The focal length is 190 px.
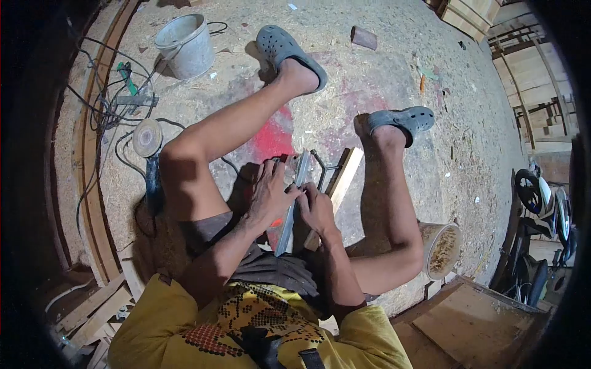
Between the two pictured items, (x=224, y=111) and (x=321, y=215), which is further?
(x=321, y=215)

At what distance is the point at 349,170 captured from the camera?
57.0 cm

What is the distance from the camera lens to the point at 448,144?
68.6cm

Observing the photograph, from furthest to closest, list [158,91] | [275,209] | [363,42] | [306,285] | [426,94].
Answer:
[426,94]
[363,42]
[158,91]
[306,285]
[275,209]

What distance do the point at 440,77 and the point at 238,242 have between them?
115.7 cm

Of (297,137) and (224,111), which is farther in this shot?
(297,137)

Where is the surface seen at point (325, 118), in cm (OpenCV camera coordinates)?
(9.7, -20.7, 58.9)

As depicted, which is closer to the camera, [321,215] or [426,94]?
[321,215]

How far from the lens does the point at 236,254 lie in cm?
34.7

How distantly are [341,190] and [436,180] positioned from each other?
48.2cm

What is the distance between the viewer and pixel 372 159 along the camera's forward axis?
0.621 meters

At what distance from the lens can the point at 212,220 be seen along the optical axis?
0.389m

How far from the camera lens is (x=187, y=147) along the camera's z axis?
0.347 metres

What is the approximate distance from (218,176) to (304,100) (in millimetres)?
368

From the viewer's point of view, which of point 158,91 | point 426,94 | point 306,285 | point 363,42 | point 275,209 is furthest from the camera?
point 426,94

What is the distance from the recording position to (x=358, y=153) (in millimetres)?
569

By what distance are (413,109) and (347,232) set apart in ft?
1.576

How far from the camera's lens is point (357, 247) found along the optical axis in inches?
23.72

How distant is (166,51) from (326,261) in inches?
29.28

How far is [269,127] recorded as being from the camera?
573mm

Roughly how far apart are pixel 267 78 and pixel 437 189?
2.667 ft

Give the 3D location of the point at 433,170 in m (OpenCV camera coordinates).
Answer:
(0.592, -0.049, 0.652)

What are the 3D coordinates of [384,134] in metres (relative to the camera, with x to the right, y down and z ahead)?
(0.279, -0.148, 0.531)
